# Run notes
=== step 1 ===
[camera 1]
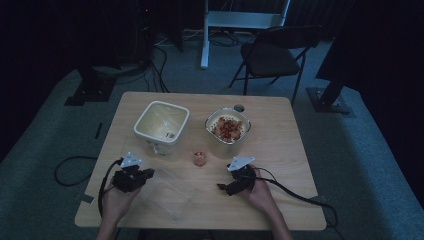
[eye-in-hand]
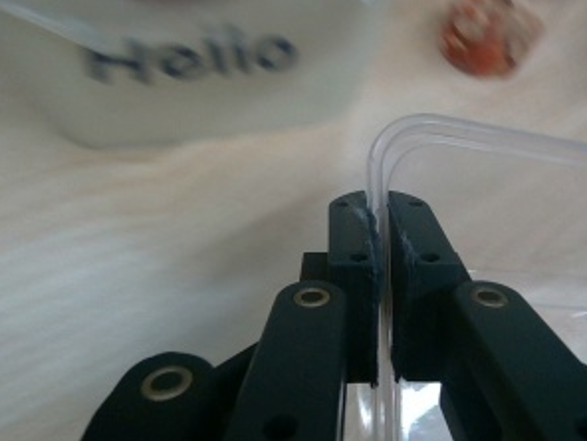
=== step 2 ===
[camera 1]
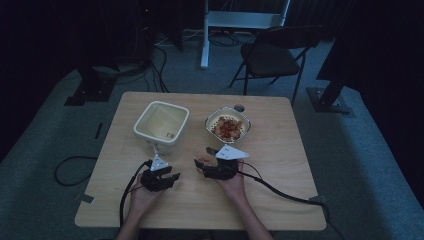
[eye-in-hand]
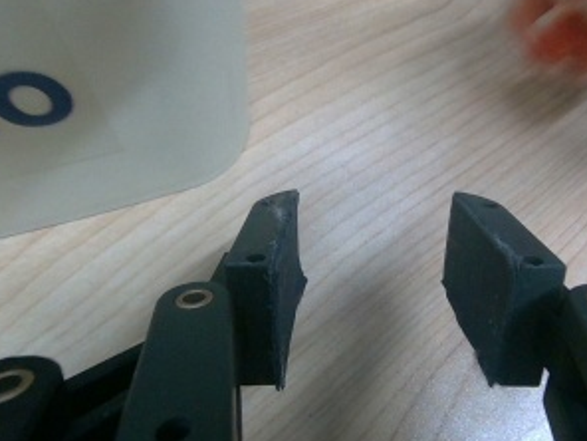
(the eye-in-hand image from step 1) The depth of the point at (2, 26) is 13.2 cm.
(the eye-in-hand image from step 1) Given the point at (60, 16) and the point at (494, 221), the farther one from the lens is the point at (494, 221).
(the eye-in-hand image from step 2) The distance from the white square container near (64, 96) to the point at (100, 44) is 1.5 cm.
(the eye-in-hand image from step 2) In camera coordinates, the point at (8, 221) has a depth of 12.7 cm.
